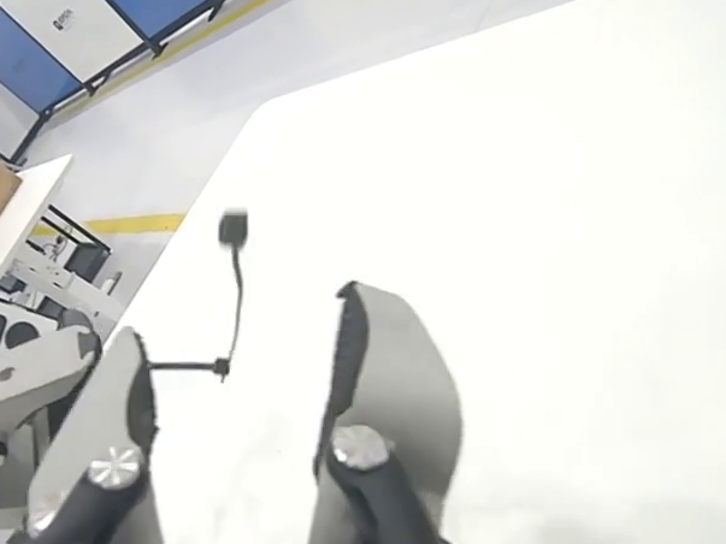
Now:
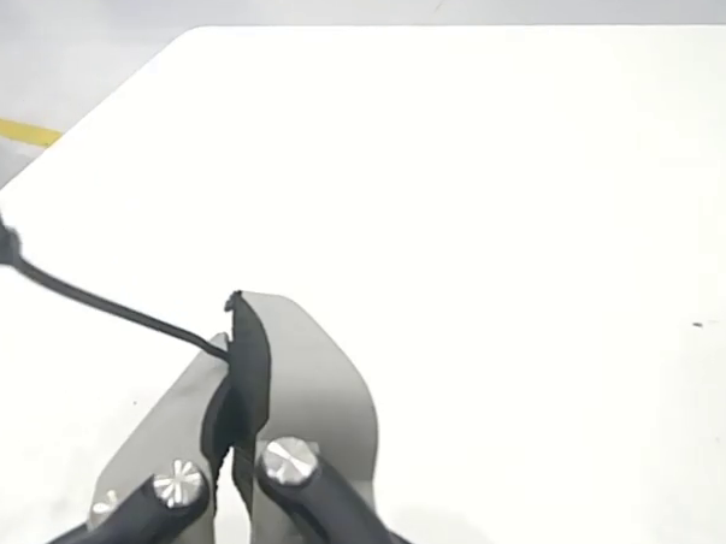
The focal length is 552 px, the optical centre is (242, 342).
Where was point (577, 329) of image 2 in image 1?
[667, 292]
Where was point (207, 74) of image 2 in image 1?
[281, 141]
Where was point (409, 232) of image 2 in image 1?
[486, 239]
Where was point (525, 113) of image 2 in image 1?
[578, 92]
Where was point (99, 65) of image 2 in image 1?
[196, 143]
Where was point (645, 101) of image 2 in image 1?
[702, 42]
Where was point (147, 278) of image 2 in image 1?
[267, 337]
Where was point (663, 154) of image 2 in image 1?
out of view
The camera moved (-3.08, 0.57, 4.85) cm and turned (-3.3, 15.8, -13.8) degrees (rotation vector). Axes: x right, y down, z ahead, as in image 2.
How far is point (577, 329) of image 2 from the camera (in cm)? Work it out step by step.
Match in image 1: (667, 292)
Lens distortion: small
With the camera's turn undone = (667, 292) rotated by (3.3, -15.8, 13.8) degrees = (467, 341)
Shift in x = 467 − 577 = -110 px
Pixels from centre = 467 − 242 = 225 px
Depth = (focal length × move right − pixels from centre × move ahead) ÷ shift = (552 × (-3.08) − 225 × 4.85) ÷ (-110) = (-1700.16 − 1091.25) ÷ (-110) = -2791.41 ÷ (-110) = 25.4 cm
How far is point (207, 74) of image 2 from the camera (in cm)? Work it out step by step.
Match in image 1: (281, 141)
Lens distortion: small
With the camera's turn undone = (281, 141) rotated by (3.3, -15.8, 13.8) degrees = (181, 100)
Shift in x = 181 − 207 = -26 px
Pixels from centre = 181 − 242 = -61 px
Depth = (focal length × move right − pixels from centre × move ahead) ÷ shift = (552 × (-3.08) − (-61) × 4.85) ÷ (-26) = (-1700.16 − (-295.85)) ÷ (-26) = -1404.31 ÷ (-26) = 54.0 cm
